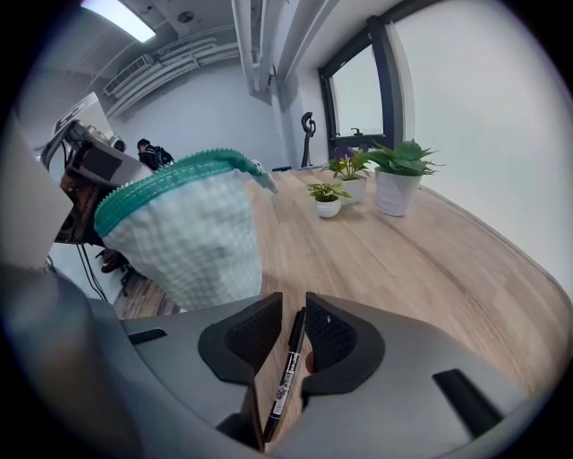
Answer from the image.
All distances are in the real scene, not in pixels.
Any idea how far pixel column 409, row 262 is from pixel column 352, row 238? Looks like 10.3 cm.
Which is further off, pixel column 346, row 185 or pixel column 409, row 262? Farther: pixel column 346, row 185
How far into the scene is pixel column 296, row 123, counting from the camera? That's 159.2 cm.
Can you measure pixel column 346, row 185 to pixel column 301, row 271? It's about 23.4 cm.
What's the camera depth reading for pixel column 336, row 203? Approximately 27.6 cm.
